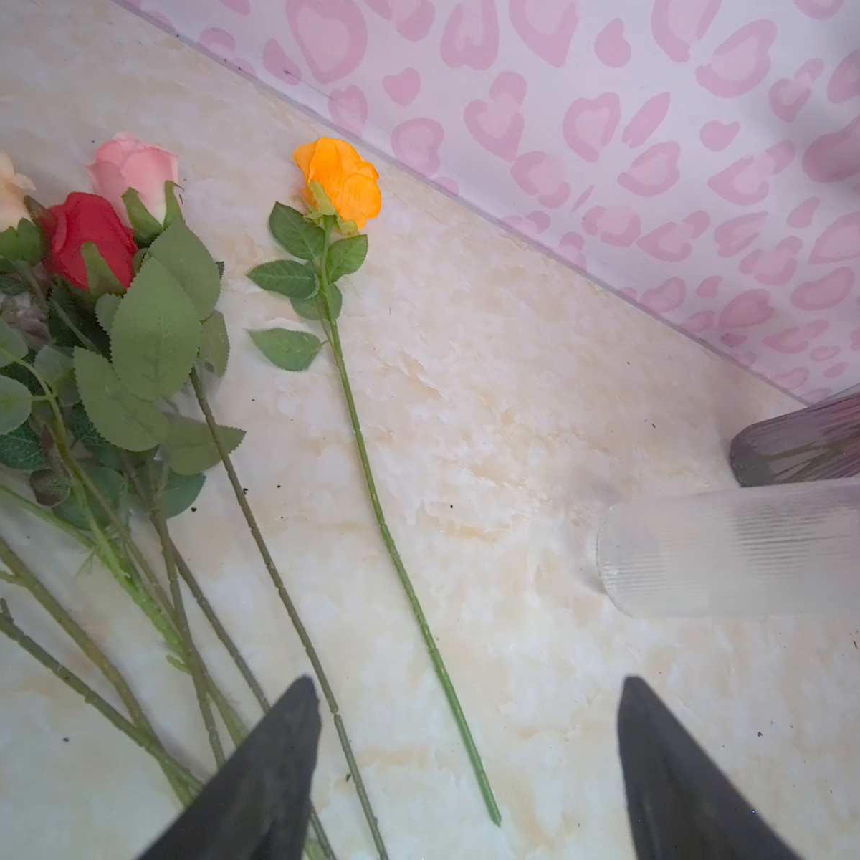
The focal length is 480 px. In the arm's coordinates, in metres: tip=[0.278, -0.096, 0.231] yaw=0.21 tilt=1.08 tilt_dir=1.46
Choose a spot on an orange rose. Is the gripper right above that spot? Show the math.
Orange rose: at (338, 183)
Spot straight below the gripper: (251, 723)
Gap right in the image ~ -0.015 m, ignoring height (the point only appears right of the landing spot because of the viewpoint)
Gap up in the image ~ 0.359 m
Image right, in the arm's axes = (cos(yaw), sin(yaw)) = (cos(0.21), sin(0.21)) = (0.978, 0.208)
Image up, in the arm's axes = (-sin(yaw), cos(yaw)) = (-0.208, 0.978)
Move = gap right * image right + gap up * image up = -0.015 * (0.978, 0.208) + 0.359 * (-0.208, 0.978) = (-0.089, 0.348) m
Goal = tip + move = (0.278, -0.096) + (-0.089, 0.348) = (0.189, 0.252) m
Distance to move = sqrt((-0.089)**2 + 0.348**2) = 0.359 m
Lined up (within 0.02 m)? 0.359 >= 0.02, so no
